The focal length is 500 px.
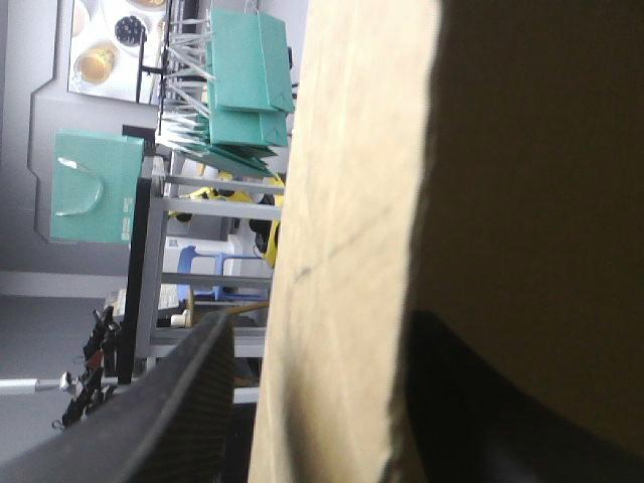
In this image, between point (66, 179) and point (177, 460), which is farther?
point (66, 179)

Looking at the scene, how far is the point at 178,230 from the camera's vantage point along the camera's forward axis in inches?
243.90

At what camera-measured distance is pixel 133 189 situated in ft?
7.768

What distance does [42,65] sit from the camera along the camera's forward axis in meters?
6.205

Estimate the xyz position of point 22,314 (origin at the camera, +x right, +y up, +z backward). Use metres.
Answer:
(-3.479, -1.151, -5.919)

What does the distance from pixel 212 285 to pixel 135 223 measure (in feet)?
4.817

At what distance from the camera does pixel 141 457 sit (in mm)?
63

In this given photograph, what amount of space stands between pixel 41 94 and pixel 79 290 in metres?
2.546

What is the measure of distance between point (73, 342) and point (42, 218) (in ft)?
6.327

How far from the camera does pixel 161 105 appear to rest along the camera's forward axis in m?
2.386

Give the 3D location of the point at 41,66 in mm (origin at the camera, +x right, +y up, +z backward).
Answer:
(-3413, 1854, -6208)

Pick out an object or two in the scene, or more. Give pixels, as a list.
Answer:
- brown board [343, 201]

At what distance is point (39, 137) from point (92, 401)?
210.13 inches

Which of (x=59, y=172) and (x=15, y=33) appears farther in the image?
(x=15, y=33)

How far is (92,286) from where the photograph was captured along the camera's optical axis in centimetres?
665.3

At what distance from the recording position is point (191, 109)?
2.378 meters

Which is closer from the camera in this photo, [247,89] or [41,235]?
[247,89]

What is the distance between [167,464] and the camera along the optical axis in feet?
0.237
